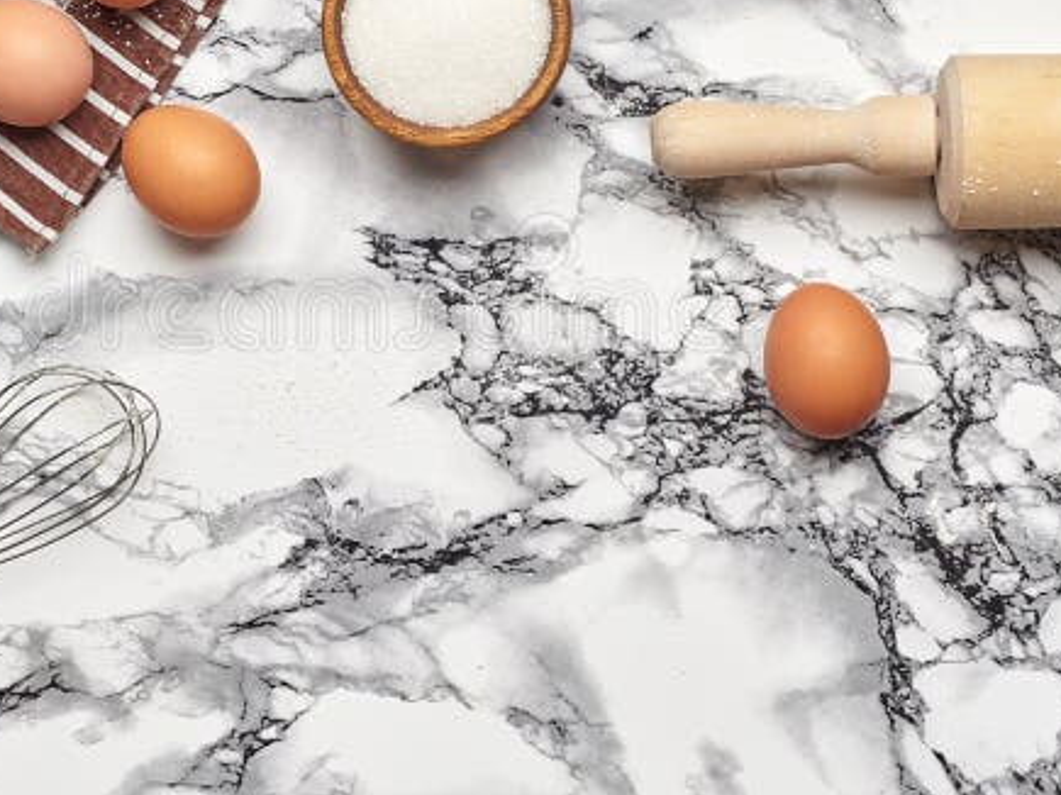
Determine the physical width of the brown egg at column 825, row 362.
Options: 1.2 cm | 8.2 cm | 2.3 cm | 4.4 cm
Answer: 4.4 cm
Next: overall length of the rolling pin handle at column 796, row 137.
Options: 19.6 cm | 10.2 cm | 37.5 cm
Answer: 10.2 cm
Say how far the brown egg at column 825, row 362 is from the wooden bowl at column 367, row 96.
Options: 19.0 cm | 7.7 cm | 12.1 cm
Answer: 19.0 cm
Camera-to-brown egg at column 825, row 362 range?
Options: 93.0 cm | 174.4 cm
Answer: 93.0 cm
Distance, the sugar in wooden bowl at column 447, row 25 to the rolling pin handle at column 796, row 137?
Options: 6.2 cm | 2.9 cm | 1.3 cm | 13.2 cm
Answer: 13.2 cm
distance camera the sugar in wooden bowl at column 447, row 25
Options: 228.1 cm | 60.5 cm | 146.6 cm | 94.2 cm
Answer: 94.2 cm
